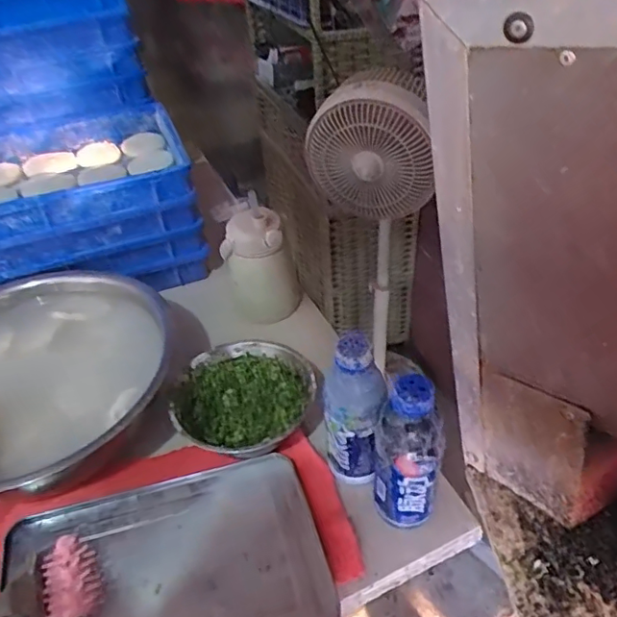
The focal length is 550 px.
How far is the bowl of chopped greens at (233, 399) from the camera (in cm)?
74.2
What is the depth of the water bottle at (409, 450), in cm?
57.3
